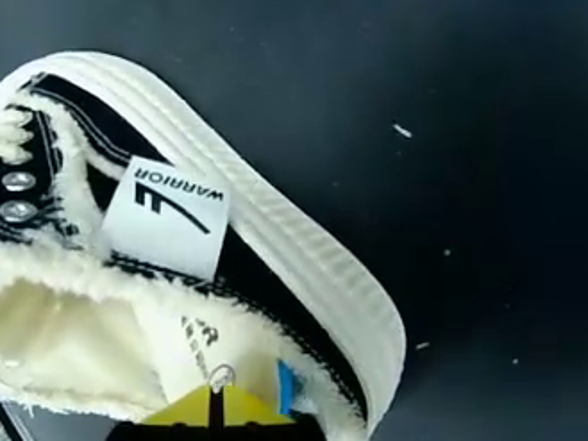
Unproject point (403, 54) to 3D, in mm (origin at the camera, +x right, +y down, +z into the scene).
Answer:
(38, -54, 113)

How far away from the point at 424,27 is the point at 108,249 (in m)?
0.12

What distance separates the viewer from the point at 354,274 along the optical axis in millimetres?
126

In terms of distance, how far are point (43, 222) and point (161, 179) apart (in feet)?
0.13

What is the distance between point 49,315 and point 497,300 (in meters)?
0.16

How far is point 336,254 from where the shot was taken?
0.423 ft

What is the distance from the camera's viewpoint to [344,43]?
0.12 m

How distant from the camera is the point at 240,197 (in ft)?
0.42

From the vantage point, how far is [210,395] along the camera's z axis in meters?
0.09

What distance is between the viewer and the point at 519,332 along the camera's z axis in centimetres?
11.1

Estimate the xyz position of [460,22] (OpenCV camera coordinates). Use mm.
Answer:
(57, -63, 101)

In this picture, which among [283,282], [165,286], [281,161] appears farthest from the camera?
[281,161]

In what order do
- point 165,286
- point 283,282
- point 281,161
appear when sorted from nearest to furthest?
point 165,286, point 283,282, point 281,161

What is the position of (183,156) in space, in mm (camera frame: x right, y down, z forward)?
(-39, -23, 128)

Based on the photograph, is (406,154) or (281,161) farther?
(281,161)

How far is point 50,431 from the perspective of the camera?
400 mm

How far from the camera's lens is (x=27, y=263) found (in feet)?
0.24

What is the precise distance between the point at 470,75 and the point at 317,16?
0.06 metres

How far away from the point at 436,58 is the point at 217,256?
94mm

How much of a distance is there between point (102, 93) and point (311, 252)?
0.11 m

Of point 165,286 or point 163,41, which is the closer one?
point 165,286

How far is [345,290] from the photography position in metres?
0.12

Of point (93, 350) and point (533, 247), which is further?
point (93, 350)
